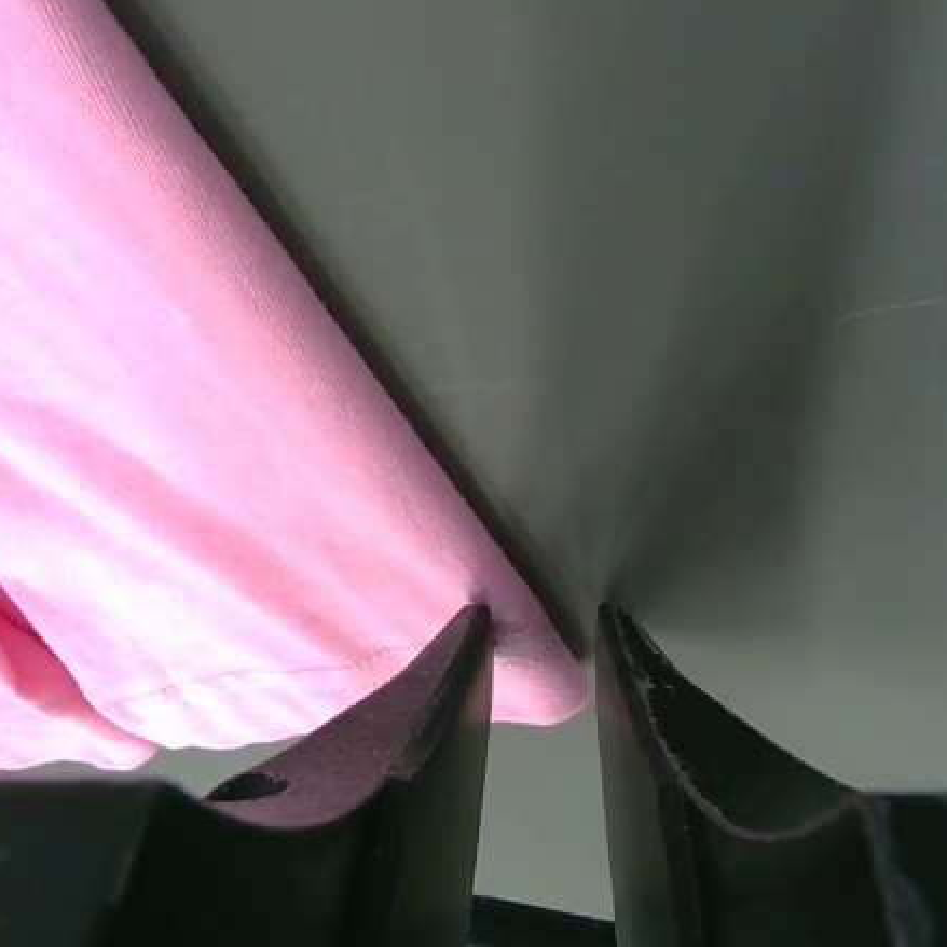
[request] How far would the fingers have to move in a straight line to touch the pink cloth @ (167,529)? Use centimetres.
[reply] 7.3 cm
